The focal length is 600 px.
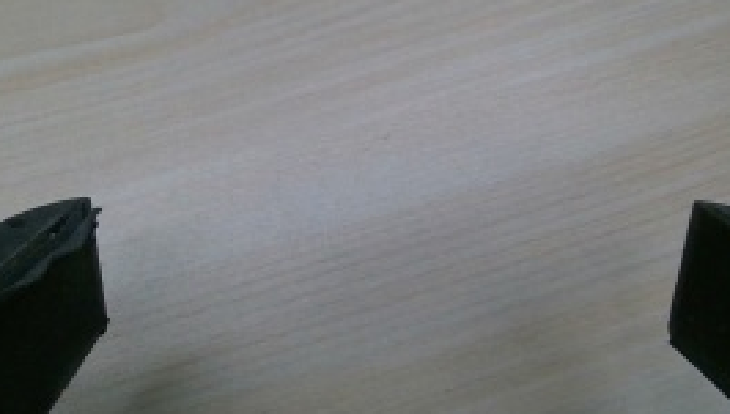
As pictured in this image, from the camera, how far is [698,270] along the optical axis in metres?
0.088

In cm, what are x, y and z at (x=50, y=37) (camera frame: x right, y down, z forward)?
(-7.7, -4.2, 14.1)

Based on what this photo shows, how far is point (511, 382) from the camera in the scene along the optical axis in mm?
110

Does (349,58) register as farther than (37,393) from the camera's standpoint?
Yes

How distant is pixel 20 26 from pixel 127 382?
95mm

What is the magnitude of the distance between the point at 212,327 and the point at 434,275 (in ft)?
0.144

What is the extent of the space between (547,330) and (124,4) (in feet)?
0.412

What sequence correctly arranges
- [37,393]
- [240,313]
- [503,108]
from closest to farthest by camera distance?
[37,393], [240,313], [503,108]

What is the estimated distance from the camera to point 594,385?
0.111 m

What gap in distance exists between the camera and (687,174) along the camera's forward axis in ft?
0.435

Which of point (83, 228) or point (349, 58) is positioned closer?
point (83, 228)

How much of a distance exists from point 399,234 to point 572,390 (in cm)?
4.3

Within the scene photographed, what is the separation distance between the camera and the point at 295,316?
113 millimetres

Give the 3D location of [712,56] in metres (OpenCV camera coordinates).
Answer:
(0.085, -0.037, 0.149)

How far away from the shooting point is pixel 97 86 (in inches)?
5.31

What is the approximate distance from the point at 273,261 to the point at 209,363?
2.3 centimetres

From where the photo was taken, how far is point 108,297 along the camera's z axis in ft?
0.370

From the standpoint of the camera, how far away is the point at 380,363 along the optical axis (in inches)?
4.35

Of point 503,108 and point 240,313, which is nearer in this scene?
point 240,313

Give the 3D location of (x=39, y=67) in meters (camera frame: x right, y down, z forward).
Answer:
(-0.077, -0.033, 0.136)

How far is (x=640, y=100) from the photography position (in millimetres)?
142

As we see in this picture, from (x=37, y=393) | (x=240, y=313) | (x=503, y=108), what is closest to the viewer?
(x=37, y=393)

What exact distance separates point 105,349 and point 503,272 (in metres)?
0.077
